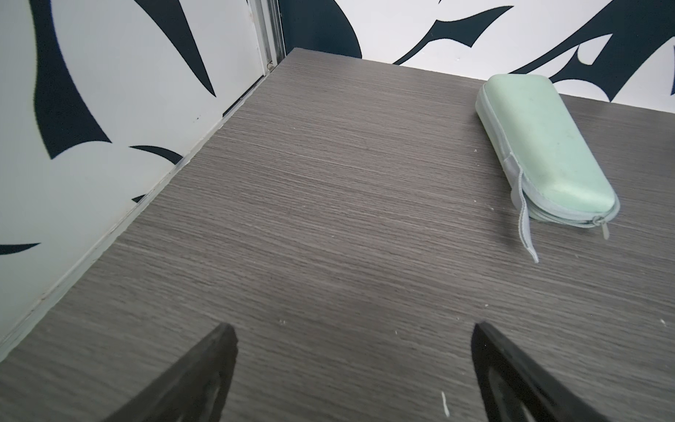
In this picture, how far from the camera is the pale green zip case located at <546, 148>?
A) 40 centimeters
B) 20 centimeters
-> B
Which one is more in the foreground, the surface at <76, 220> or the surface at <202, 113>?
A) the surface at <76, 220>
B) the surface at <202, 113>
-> A
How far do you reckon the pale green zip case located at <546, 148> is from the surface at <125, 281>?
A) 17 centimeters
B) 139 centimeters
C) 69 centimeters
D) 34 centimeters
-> D
